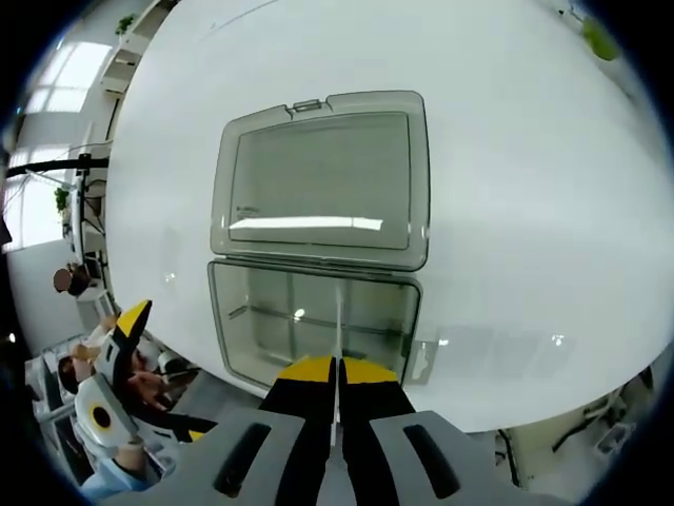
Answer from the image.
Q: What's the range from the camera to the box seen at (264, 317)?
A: About 205 millimetres.
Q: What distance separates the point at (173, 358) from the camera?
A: Maybe 722 millimetres.
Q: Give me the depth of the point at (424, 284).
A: Maybe 156 millimetres.
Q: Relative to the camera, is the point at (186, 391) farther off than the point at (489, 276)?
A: yes
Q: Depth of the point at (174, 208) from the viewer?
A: Maybe 232 millimetres.
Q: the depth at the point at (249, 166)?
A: Around 157 millimetres.
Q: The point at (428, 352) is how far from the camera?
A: Roughly 163 millimetres.
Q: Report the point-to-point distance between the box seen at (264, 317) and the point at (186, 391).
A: That's roughly 222 millimetres.
